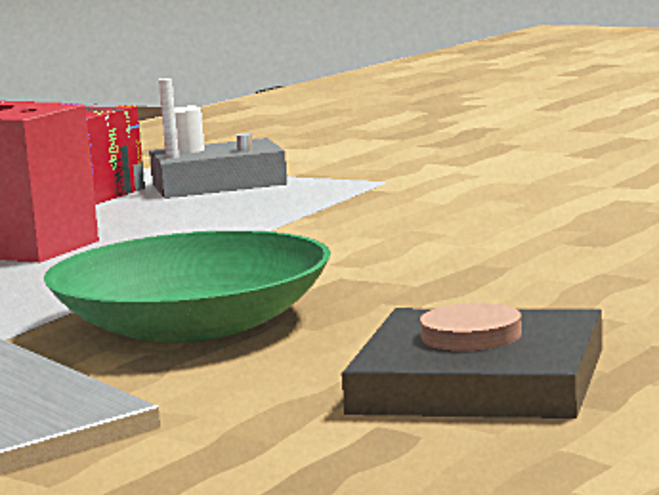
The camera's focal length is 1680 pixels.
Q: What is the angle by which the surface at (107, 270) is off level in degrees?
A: About 50°.
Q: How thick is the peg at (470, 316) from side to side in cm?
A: About 3.9 centimeters.
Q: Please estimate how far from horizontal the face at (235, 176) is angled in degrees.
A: About 90°.
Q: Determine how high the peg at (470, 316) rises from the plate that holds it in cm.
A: About 0.8 centimeters.
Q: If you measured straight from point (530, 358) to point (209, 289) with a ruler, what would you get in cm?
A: About 21.8 centimeters.
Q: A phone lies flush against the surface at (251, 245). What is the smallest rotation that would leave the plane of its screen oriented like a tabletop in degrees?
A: About 55°.
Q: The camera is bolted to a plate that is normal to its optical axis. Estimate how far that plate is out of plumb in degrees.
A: About 14°.
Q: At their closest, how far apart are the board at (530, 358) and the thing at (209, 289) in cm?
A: About 4.3 centimeters.
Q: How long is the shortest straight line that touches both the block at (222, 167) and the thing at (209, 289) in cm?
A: About 21.8 centimeters.
